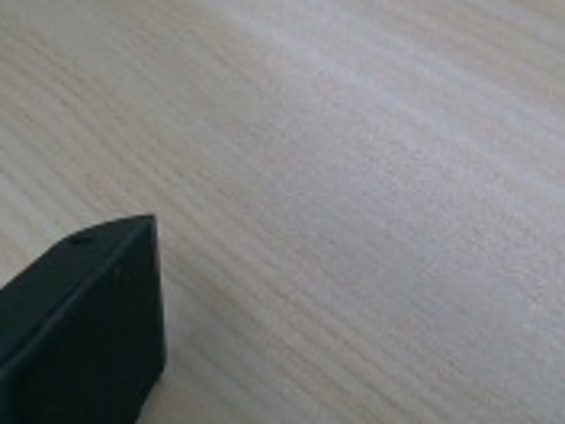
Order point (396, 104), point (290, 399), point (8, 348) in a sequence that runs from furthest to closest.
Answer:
1. point (396, 104)
2. point (290, 399)
3. point (8, 348)

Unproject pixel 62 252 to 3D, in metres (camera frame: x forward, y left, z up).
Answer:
(0.081, 0.024, -0.004)

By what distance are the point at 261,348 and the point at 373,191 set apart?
0.105 ft

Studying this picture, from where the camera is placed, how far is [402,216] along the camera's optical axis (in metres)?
0.114

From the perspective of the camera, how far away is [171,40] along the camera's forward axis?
13.7 centimetres

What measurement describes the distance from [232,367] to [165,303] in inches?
0.60

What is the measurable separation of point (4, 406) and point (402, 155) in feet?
0.253

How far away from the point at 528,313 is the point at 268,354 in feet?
0.132

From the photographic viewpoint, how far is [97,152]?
0.417ft

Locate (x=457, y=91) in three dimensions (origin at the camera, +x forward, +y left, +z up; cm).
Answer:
(12.4, -3.2, 2.2)

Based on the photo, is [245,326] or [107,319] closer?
[107,319]

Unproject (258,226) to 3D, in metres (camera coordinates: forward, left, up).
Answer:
(0.117, 0.004, -0.002)

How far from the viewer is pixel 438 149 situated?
0.119 meters

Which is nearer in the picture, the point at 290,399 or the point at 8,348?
the point at 8,348

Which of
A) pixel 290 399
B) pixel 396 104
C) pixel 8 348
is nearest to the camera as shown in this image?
pixel 8 348

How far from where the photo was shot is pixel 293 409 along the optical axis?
0.102 m

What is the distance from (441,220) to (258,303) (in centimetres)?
3.3

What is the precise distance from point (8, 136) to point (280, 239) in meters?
0.054

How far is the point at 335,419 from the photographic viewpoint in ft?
0.331

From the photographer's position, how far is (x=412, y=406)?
10.0 centimetres

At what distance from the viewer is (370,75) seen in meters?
0.128

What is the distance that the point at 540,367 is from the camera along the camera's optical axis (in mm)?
100

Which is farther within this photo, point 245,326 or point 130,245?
point 245,326
